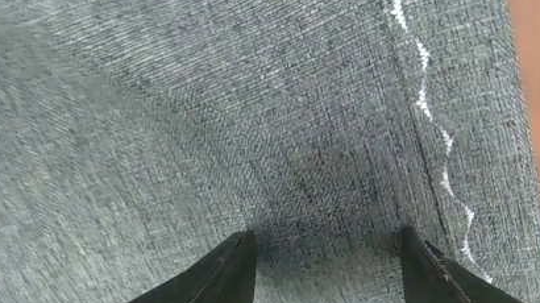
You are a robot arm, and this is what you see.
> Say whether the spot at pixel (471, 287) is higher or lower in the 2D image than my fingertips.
lower
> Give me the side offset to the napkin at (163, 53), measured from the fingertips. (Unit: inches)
left 1.8 in
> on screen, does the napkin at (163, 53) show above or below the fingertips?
above
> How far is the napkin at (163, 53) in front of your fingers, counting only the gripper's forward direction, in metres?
approximately 0.038 m
